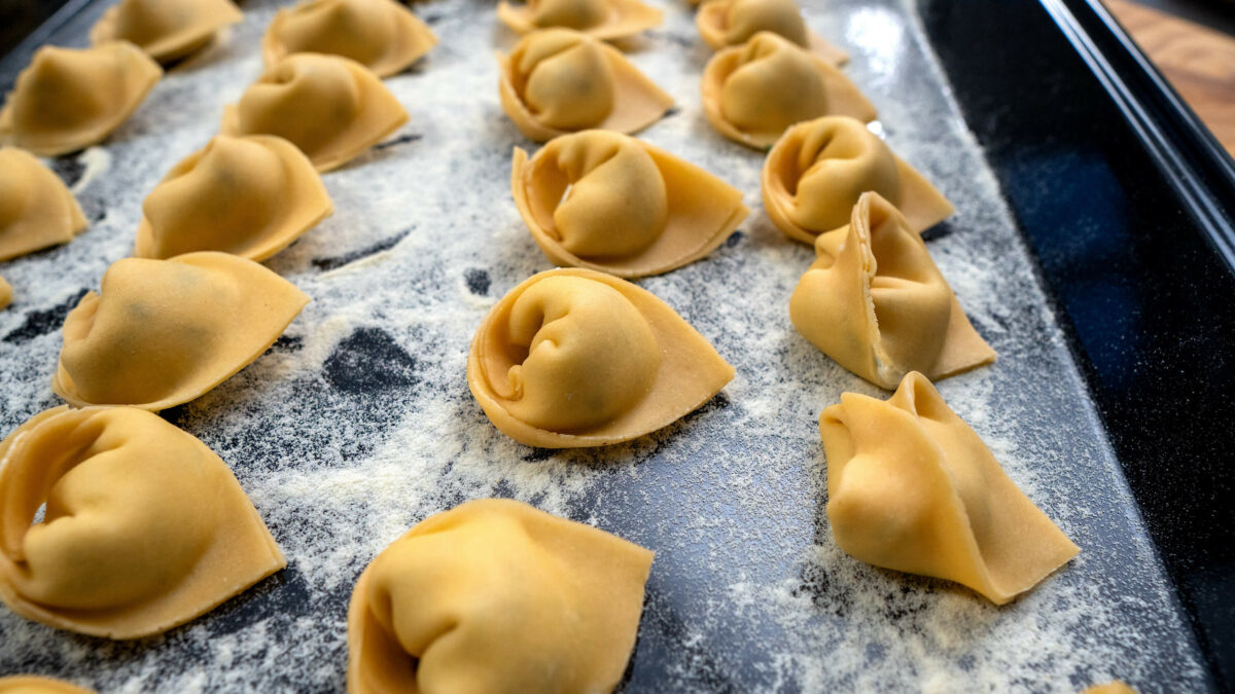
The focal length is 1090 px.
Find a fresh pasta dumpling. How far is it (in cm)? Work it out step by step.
Location: (932, 496)
Edge pixels: (823, 413), (1042, 579)
Span in the image = sqrt((1042 - 823)^2 + (579 - 413)^2) = 275 px
Real span: about 5.1 cm
Distance from the camera = focal length * real span / span in the image = 1090 * 5.1 / 275 = 20.2 cm
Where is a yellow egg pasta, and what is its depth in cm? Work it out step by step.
Location: (588, 362)
Edge pixels: (469, 357), (731, 367)
Span in the image = sqrt((731 - 469)^2 + (367 - 357)^2) = 262 px
Real span: about 5.4 cm
Distance from the camera = focal length * real span / span in the image = 1090 * 5.4 / 262 = 22.5 cm
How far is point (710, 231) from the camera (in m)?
0.269
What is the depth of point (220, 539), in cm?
20.5
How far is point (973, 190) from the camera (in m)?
0.293
